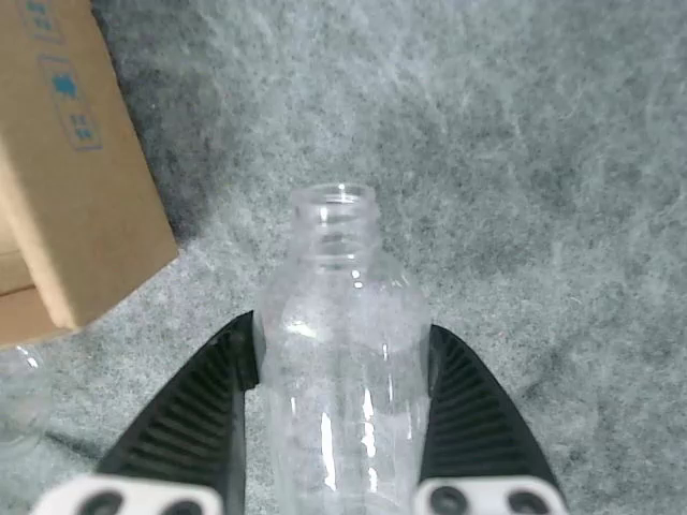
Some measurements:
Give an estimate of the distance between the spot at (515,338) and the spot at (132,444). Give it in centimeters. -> Estimated: 11.5 cm.
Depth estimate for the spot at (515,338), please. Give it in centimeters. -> About 15.4 cm from the camera.
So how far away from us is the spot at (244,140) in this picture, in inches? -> Looks like 5.4 in.
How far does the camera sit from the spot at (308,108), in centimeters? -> 13.5 cm or so.
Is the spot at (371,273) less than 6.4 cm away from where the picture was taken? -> No
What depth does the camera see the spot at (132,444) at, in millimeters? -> It's about 83 mm away.
